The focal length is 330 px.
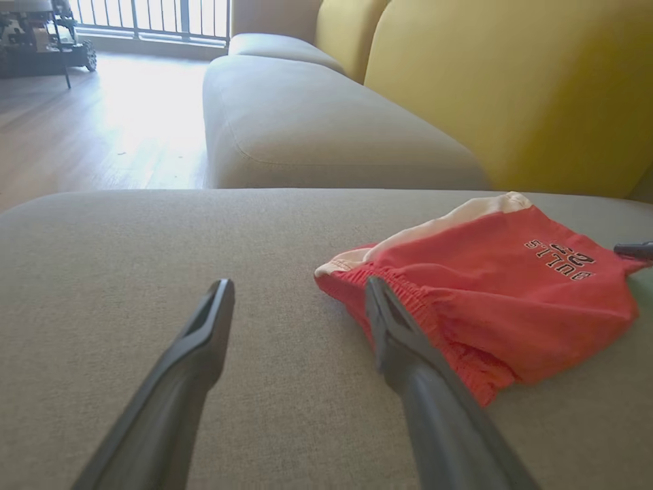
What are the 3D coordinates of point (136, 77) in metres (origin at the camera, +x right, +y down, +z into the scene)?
(-1.397, -1.241, 2.351)

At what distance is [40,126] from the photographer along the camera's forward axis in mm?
1386

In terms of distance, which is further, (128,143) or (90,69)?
(90,69)

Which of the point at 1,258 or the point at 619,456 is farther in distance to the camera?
the point at 1,258

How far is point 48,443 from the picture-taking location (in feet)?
0.47

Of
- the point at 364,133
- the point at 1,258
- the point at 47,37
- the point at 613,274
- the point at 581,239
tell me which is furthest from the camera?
the point at 47,37

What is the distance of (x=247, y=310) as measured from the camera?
22.9 cm

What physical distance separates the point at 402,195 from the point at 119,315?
1.146 feet

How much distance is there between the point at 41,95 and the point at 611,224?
2499 mm

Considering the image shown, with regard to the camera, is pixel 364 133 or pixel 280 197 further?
pixel 364 133

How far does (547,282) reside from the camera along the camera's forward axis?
0.28 metres

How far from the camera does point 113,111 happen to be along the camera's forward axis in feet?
5.52

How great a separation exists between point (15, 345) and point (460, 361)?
26.8 cm

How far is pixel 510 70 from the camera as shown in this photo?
761 millimetres

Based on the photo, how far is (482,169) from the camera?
0.79m

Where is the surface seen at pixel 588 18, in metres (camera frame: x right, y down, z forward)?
(0.466, -0.404, 0.616)

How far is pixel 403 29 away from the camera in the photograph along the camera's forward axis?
124.4 centimetres

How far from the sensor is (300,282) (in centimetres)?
26.0

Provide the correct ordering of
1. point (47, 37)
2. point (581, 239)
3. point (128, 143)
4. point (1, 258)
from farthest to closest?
point (47, 37) > point (128, 143) > point (581, 239) > point (1, 258)

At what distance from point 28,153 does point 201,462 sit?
1572 mm

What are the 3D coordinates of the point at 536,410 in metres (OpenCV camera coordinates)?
(0.128, 0.101, 0.206)

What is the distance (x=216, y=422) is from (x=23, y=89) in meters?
2.59

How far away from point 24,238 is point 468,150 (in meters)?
0.83
